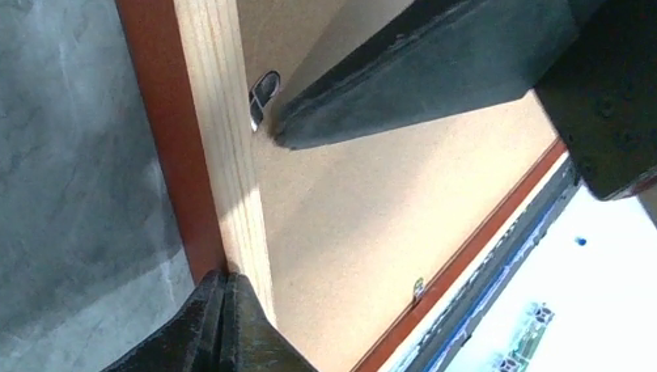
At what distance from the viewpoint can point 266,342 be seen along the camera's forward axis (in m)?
0.09

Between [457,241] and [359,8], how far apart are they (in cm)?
20.7

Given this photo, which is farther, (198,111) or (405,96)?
(405,96)

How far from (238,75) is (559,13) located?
75 millimetres

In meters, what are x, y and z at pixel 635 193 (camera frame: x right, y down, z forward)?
(0.079, 0.002, 0.158)

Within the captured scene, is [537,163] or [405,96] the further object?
[537,163]

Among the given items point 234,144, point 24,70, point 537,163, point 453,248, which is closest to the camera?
point 24,70

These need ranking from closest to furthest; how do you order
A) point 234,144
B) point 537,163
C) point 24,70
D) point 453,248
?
point 24,70, point 234,144, point 453,248, point 537,163

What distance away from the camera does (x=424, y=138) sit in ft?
0.80

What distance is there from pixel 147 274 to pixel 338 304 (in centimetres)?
11.3

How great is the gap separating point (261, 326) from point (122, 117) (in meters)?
0.05

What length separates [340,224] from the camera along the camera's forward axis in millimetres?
212

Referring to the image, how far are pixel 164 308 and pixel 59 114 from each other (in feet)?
0.24

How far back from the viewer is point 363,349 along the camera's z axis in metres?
0.29

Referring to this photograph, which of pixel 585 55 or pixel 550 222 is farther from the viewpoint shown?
pixel 550 222

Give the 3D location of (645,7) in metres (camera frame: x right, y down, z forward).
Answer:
(0.070, -0.039, 0.138)

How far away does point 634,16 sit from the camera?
141 millimetres

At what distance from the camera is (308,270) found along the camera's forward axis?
0.21m

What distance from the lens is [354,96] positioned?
0.13 metres

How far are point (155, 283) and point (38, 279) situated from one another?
3.8 cm

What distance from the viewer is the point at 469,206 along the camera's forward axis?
0.33 metres

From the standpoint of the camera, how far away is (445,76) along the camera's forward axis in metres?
0.14

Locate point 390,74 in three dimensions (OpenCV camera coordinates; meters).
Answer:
(0.013, -0.025, 0.132)
